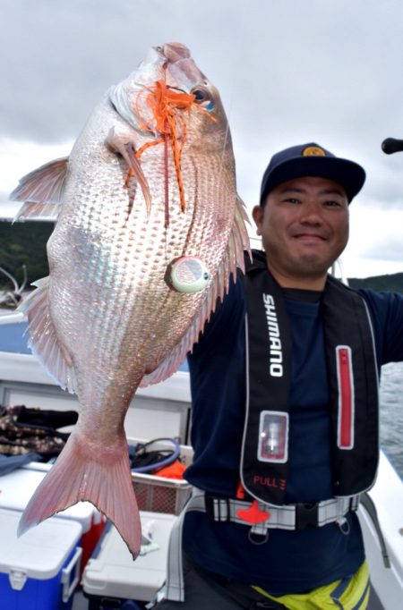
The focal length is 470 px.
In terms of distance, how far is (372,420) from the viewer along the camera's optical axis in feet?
6.91

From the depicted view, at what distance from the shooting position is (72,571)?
2287 mm

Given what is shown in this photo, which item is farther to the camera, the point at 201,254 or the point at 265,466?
the point at 265,466

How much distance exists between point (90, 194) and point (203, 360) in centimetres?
97

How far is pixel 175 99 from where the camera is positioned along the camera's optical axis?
1.19 metres

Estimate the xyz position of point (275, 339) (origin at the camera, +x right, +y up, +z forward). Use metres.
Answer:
(0.31, -0.14, 1.96)

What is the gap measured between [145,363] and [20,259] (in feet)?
17.0

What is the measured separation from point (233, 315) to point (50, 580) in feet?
4.77

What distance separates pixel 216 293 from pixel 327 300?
3.57ft

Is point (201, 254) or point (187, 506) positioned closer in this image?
point (201, 254)

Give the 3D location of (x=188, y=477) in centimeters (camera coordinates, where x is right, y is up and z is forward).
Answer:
(-5, -72, 194)

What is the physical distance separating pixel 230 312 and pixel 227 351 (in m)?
0.17

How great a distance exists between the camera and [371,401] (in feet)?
6.92

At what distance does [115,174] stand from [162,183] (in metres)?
0.11

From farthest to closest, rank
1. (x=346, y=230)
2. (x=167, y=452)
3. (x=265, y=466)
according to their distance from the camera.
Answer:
(x=167, y=452) > (x=346, y=230) > (x=265, y=466)

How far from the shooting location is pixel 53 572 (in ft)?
6.82

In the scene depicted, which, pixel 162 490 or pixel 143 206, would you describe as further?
pixel 162 490

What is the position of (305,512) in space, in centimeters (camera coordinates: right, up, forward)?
(42, -83, 187)

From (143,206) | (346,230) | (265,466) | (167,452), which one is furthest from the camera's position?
(167,452)

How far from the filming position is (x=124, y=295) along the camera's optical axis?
44.9 inches

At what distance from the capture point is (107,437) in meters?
1.20

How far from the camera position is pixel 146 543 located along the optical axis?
2646 mm

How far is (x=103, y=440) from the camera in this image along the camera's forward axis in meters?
1.20
